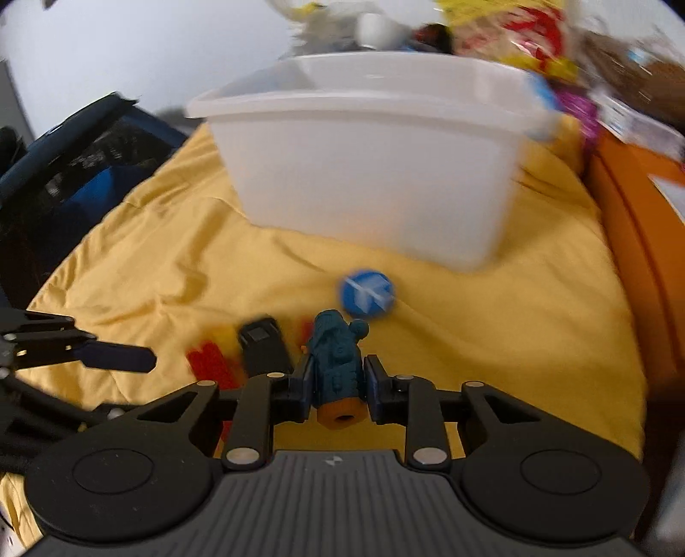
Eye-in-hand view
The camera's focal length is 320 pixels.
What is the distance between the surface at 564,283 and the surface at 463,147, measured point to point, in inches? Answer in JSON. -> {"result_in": 5.6}
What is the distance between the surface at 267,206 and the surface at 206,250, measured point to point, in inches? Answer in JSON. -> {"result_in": 2.9}
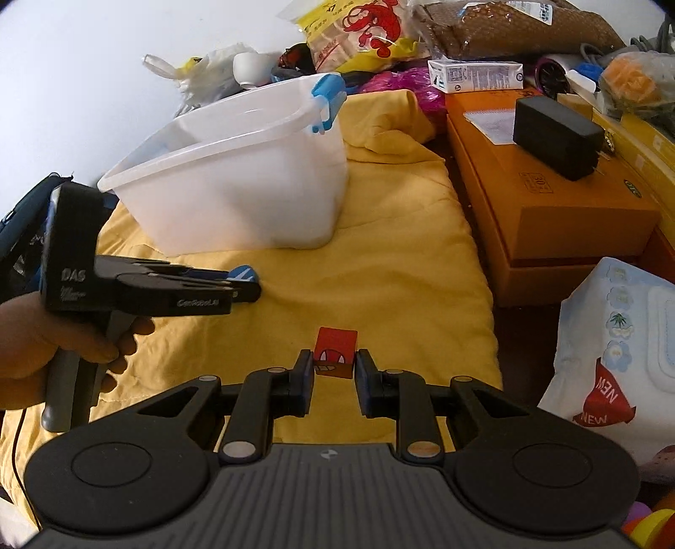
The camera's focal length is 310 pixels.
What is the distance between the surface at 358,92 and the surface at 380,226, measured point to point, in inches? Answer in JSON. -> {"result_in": 12.9}
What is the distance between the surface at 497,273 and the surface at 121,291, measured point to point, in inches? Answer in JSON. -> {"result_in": 10.4}
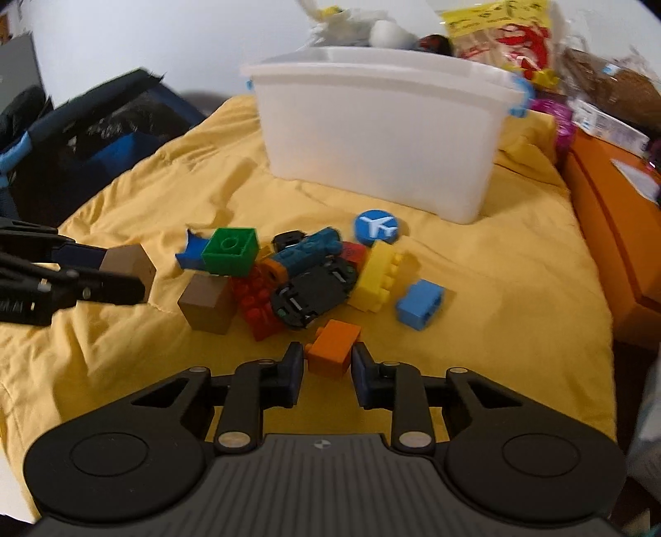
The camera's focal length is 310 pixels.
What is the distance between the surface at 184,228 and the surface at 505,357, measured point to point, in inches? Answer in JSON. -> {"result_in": 11.4}
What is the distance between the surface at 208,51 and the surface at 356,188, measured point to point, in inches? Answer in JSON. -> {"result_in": 35.6}
